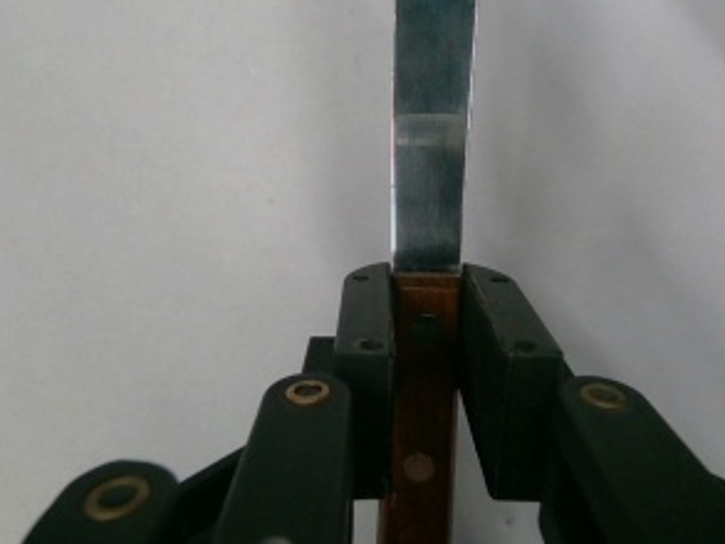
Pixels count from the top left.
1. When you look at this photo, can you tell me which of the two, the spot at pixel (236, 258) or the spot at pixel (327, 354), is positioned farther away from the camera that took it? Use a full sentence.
Of the spot at pixel (236, 258) and the spot at pixel (327, 354), the more distant from the viewpoint is the spot at pixel (236, 258).
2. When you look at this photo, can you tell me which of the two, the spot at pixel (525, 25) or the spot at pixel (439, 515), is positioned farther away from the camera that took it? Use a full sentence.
Of the spot at pixel (525, 25) and the spot at pixel (439, 515), the more distant from the viewpoint is the spot at pixel (525, 25).
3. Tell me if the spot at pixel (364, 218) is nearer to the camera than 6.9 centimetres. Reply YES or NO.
NO
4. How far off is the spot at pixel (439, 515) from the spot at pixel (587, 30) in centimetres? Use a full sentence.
Between the spot at pixel (587, 30) and the spot at pixel (439, 515), the distance is 12.3 centimetres.
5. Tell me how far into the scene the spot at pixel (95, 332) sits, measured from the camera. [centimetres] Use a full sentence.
Along the camera's viewing axis, the spot at pixel (95, 332) is 13.9 centimetres out.
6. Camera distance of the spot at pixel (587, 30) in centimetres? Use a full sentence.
The camera sees the spot at pixel (587, 30) at a depth of 13.8 centimetres.
